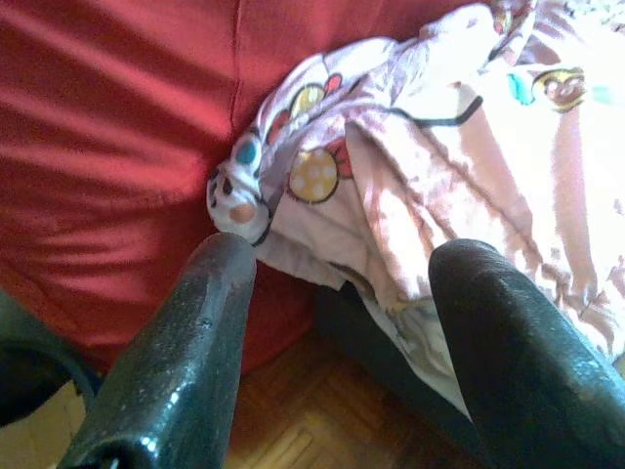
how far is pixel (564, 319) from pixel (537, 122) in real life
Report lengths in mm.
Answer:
483 mm
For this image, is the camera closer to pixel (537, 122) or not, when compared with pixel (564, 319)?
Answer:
no
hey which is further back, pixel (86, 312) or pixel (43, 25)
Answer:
pixel (86, 312)
